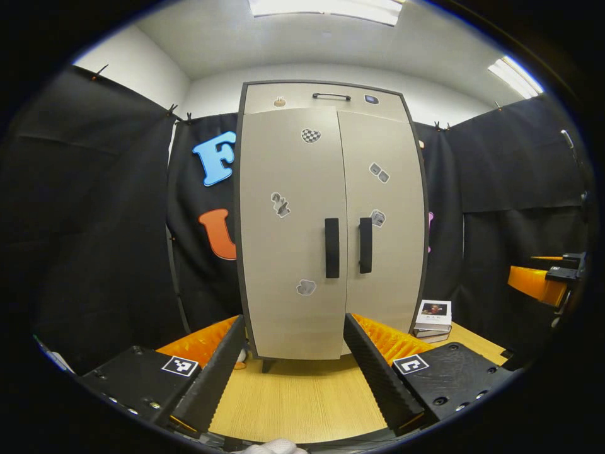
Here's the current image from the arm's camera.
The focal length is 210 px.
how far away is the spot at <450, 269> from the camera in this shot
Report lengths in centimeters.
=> 97.2 centimeters
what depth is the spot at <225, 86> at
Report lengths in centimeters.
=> 102.4 centimeters
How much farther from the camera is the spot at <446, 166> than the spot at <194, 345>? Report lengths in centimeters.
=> 88.2 centimeters
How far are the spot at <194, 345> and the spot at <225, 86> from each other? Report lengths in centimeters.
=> 162.1 centimeters
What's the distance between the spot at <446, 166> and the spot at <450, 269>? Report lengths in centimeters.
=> 72.5 centimeters
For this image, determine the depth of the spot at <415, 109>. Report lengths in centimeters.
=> 102.5 centimeters
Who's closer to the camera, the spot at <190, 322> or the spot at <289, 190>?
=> The spot at <289, 190>
